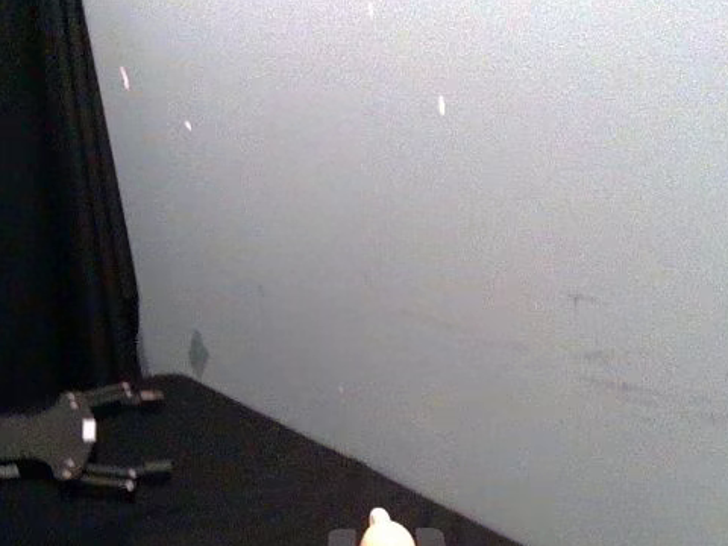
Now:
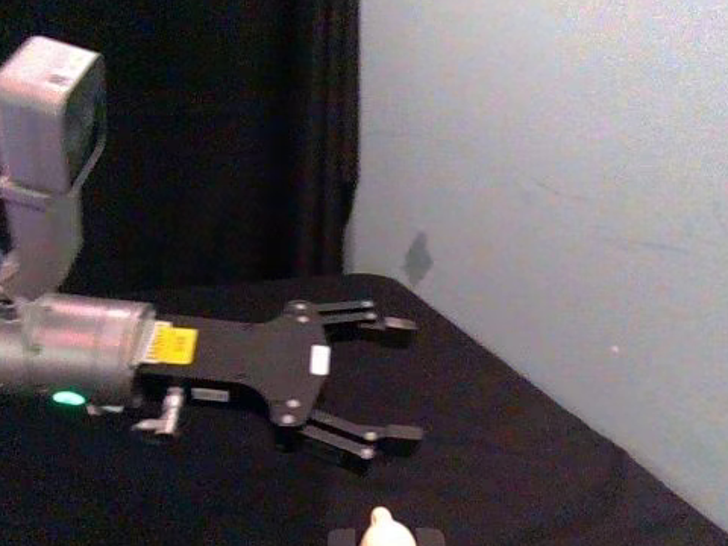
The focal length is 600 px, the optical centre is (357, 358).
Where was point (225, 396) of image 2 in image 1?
[15, 470]
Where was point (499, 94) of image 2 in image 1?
[228, 219]
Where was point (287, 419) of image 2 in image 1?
[66, 474]
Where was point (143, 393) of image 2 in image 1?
out of view
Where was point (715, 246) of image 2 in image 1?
[374, 305]
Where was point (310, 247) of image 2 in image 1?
[104, 362]
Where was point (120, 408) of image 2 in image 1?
out of view
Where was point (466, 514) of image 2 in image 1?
[242, 535]
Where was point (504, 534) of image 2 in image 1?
[271, 540]
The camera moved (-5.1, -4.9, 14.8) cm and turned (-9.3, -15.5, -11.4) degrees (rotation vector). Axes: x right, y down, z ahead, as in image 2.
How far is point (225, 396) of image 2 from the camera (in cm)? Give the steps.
Same point in image 1: (15, 470)
Lens distortion: small
Corrected for the turn = (15, 470) rotated by (9.3, 15.5, 11.4) degrees = (202, 318)
Parallax in y = 318 − 396 = -78 px
Pixels from centre = 318 − 358 = -40 px
Depth = (focal length × move down − pixels from centre × move ahead) / parallax = (600 × (-4.9) − (-40) × 14.8) / (-78) = (-2940 − (-592)) / (-78) = -2348 / (-78) = 30.1 cm
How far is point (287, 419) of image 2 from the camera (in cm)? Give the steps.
Same point in image 1: (66, 474)
Lens distortion: small
Corrected for the turn = (66, 474) rotated by (9.3, 15.5, 11.4) degrees = (243, 331)
Parallax in y = 331 − 419 = -88 px
Pixels from centre = 331 − 358 = -27 px
Depth = (focal length × move down − pixels from centre × move ahead) / parallax = (600 × (-4.9) − (-27) × 14.8) / (-88) = (-2940 − (-399.6)) / (-88) = -2540.4 / (-88) = 28.9 cm
